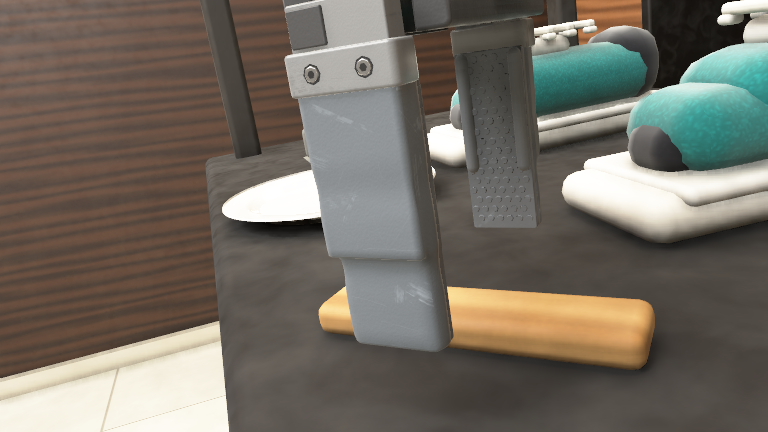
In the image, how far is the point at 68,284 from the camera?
187.6 cm

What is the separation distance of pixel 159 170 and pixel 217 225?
1.528 m

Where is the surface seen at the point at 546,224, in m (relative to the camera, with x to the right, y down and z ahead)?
(0.095, 0.005, 0.348)

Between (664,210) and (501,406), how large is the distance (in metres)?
0.148

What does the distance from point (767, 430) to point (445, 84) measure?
200.6 centimetres

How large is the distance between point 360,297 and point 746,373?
0.404ft

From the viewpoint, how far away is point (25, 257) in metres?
1.822

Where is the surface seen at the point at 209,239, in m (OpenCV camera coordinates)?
(-0.577, 0.078, 1.973)

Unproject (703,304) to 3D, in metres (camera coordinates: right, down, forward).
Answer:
(0.123, 0.034, 0.230)

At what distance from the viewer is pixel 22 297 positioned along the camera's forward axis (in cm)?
184.5

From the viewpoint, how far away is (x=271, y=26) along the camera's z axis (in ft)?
6.178

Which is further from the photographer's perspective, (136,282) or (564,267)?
(136,282)

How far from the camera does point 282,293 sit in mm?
309

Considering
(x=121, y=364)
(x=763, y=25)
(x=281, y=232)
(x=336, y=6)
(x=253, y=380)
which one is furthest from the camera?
(x=121, y=364)

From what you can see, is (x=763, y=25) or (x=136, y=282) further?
(x=136, y=282)

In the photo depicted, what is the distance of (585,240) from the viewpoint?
31.4cm

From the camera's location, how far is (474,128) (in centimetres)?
24.9

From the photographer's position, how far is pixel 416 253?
0.497 feet

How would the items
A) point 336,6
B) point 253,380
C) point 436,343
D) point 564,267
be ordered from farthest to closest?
point 564,267 > point 253,380 > point 436,343 > point 336,6

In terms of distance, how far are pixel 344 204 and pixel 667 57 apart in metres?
0.951

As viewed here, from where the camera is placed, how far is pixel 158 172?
1.880 m

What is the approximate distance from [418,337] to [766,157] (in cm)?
24.3

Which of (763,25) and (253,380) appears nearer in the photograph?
(253,380)
